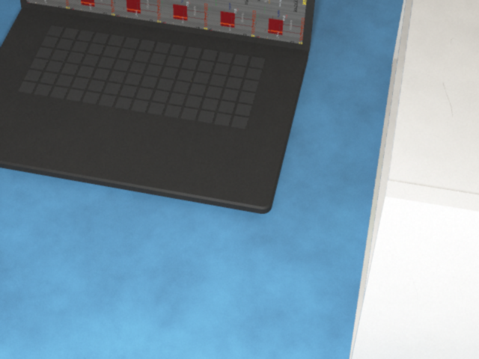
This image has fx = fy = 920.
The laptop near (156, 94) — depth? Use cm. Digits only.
104.2
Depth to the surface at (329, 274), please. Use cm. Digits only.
91.1
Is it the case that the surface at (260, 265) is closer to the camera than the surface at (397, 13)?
yes
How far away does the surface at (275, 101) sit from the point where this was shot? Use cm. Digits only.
103.7
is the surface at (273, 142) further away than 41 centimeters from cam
yes
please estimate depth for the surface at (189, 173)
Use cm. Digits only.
97.3
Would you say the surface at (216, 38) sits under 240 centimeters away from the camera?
yes
